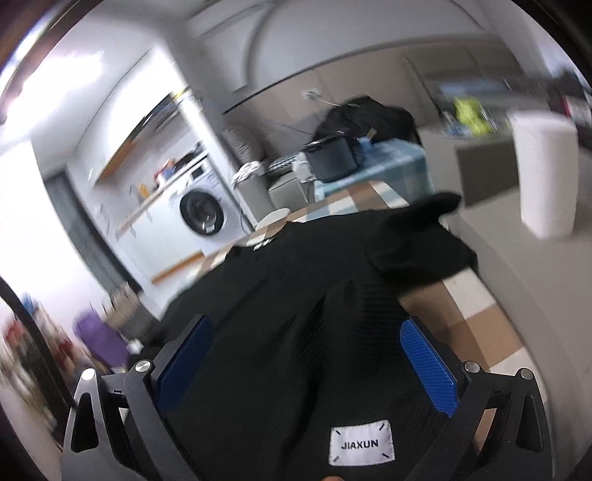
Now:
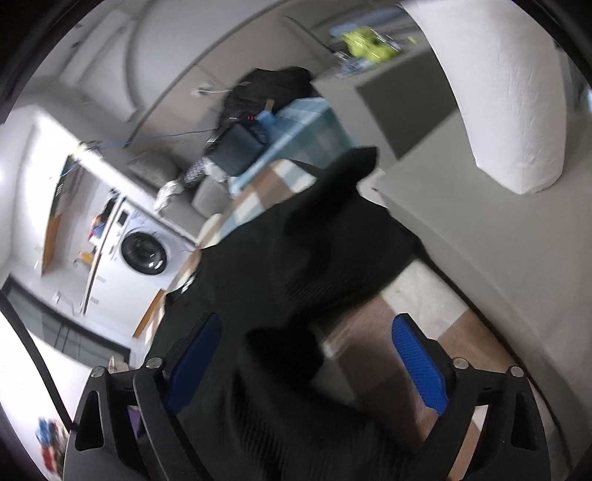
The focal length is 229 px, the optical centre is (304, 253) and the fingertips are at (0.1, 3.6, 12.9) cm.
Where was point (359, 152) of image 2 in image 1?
[449, 196]
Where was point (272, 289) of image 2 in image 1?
[355, 261]
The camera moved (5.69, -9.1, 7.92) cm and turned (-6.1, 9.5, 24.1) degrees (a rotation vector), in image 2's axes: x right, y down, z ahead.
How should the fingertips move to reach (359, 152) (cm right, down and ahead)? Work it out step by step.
In image 1: (449, 196)
Lens distortion: too large to triangulate
Depth ≈ 25.2 cm
Right of the camera ≈ 6.8 cm
Down from the camera ≈ -12.2 cm
From the fingertips = (right, down, depth) - fingertips = (6.8, -12.2, 25.2) - (0.1, 3.6, 12.9) = (6.7, -15.8, 12.3) cm
Is that point where the fingertips would close? no
